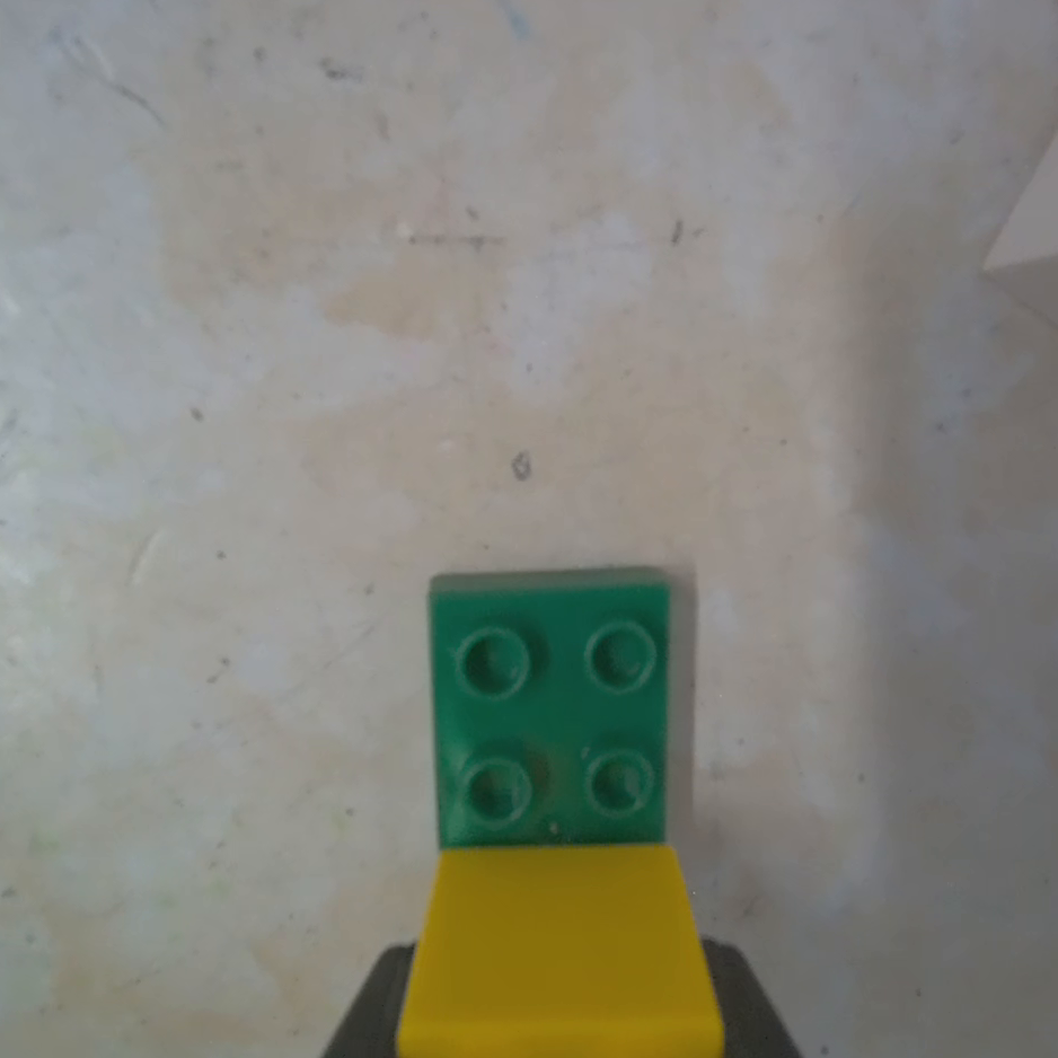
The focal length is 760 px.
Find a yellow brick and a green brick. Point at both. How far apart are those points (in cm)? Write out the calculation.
Yellow brick: at (563, 1032), depth ≈ 6.9 cm
Green brick: at (548, 646), depth ≈ 9.4 cm
Gap across the image ≈ 2.9 cm
Depth gap = 9.4 - 6.9 = 2.5 cm
Distance = √(gap across the image² + depth gap²) = √(2.9² + 2.5²) = 3.8 cm
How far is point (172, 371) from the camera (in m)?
0.09
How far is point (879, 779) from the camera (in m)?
0.12
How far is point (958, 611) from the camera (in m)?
0.11
